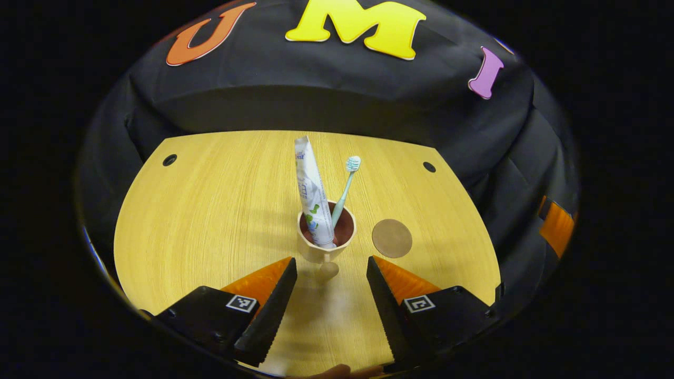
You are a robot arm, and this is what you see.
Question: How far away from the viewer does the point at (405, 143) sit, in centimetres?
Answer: I'd estimate 53.5 centimetres.

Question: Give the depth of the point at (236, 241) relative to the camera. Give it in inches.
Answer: Close to 9.3 inches.

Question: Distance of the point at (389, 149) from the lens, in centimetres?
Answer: About 48.5 centimetres from the camera.

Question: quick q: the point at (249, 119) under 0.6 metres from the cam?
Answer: yes

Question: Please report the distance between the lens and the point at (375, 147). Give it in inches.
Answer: The depth is 18.9 inches.

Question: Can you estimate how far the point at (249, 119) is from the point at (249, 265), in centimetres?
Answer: Estimated: 41.0 centimetres.

